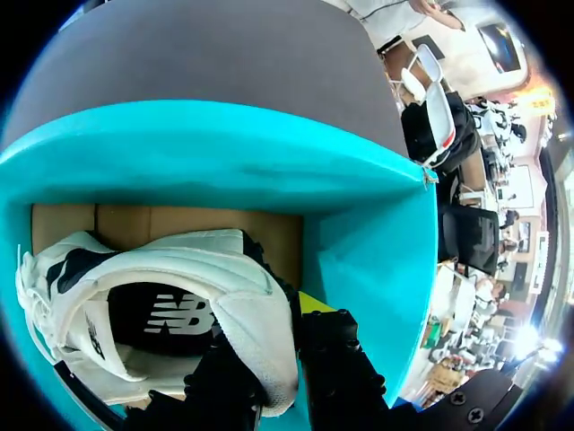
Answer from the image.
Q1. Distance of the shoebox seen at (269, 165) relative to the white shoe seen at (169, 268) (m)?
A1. Around 0.062 m

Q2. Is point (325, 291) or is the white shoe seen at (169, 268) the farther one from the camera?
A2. Point (325, 291)

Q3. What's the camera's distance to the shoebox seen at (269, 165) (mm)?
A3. Around 58 mm

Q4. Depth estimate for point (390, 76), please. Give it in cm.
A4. Around 158.1 cm

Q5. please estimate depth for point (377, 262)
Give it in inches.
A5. Around 4.0 in

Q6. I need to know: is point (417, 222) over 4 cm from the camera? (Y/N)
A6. Y

